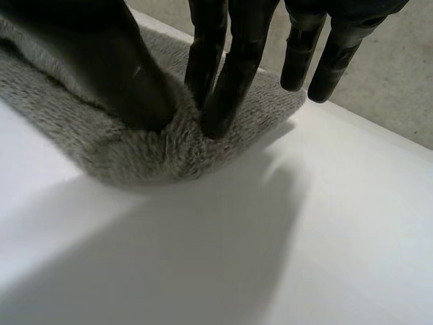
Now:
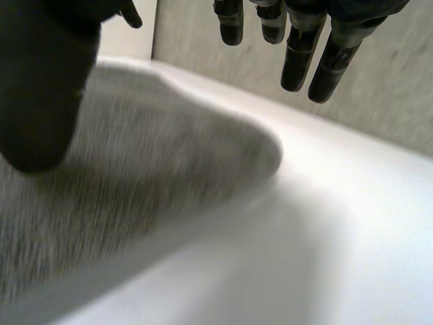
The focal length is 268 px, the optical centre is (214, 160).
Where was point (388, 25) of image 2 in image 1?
out of view
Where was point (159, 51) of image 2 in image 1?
out of view
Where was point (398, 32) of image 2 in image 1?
out of view
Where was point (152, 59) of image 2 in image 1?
out of view
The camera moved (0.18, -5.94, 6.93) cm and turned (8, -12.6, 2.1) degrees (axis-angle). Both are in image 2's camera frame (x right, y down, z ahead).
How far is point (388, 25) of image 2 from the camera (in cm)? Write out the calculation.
Match in image 1: out of view, so can't triangulate
Depth ≈ 47.2 cm
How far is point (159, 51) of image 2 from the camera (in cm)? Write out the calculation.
Match in image 1: out of view, so can't triangulate
Depth ≈ 86.6 cm
